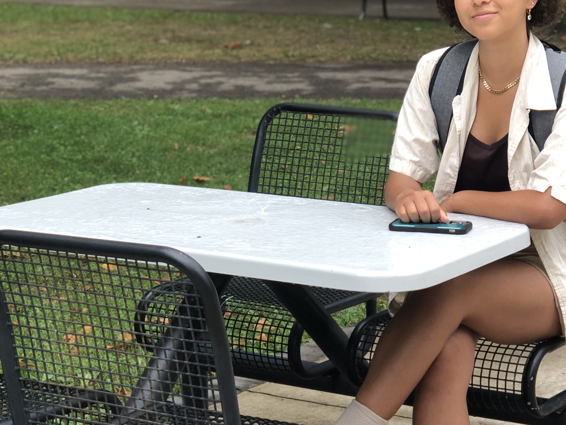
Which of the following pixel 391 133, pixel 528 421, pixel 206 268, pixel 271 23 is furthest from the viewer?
pixel 271 23

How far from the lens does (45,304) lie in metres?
2.69

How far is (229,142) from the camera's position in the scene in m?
9.22

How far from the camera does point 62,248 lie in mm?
2463

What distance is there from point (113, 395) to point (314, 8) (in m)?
17.1

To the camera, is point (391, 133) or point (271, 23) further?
point (271, 23)

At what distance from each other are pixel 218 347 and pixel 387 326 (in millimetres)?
901

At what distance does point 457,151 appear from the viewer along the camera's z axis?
3534 mm

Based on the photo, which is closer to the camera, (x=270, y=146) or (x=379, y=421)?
(x=379, y=421)

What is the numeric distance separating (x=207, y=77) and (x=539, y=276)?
378 inches

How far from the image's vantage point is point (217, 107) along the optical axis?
10.8 metres

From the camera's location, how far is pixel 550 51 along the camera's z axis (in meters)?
3.45

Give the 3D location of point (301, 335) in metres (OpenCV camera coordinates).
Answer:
(0.05, 0.33, 3.79)

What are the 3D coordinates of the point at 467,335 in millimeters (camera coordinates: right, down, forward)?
(429, 284, 3235)

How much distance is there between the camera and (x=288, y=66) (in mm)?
13373

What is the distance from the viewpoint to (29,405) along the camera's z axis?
2754 mm

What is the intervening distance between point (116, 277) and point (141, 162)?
5.98m

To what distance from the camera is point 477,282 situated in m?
3.21

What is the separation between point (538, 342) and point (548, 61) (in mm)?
690

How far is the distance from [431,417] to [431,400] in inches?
1.6

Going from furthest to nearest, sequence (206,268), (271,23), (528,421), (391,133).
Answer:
(271,23)
(391,133)
(528,421)
(206,268)

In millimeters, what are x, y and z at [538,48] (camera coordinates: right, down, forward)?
(624, -400, 3426)
